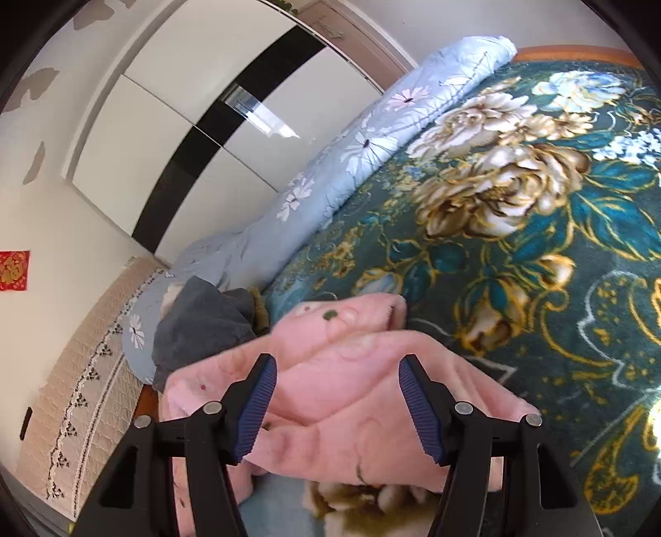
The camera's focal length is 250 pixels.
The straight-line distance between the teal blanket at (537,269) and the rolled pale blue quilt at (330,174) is 51.7 cm.
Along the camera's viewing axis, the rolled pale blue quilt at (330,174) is 56.0 cm out.
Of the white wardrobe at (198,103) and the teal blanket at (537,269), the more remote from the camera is the white wardrobe.
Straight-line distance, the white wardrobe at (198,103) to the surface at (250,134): 48.3 cm.
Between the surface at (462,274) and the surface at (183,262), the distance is 135.1 cm.
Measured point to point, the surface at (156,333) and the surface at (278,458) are 33.0 cm apart.
